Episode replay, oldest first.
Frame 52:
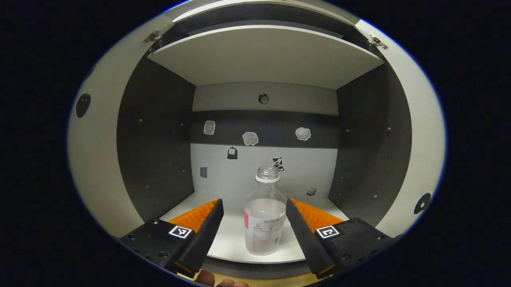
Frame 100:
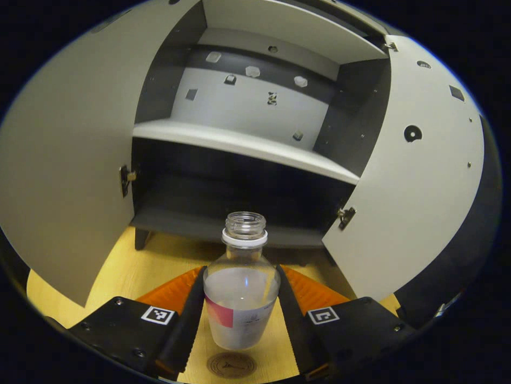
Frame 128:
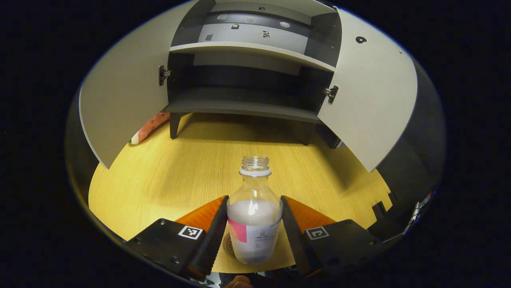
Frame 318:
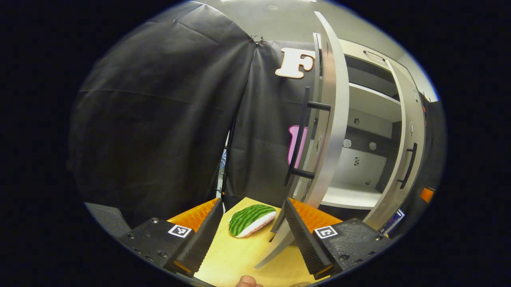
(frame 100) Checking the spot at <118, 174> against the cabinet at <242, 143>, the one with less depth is the spot at <118, 174>.
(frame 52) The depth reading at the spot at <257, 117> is 0.37 m.
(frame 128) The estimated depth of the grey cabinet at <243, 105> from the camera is 0.28 m.
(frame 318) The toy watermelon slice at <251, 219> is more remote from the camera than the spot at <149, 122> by 0.13 m.
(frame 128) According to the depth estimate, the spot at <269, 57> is 0.36 m from the camera.
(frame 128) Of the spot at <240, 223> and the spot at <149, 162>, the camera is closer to the spot at <240, 223>.
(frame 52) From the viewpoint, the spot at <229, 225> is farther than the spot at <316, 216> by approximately 0.15 m.
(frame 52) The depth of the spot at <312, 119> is 0.35 m.
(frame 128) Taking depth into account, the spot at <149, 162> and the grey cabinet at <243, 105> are 0.28 m apart.
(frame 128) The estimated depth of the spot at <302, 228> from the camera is 0.07 m.
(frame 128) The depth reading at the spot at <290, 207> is 0.11 m.
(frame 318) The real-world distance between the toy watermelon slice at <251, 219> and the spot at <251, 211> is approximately 0.05 m.
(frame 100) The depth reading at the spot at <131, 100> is 0.16 m.
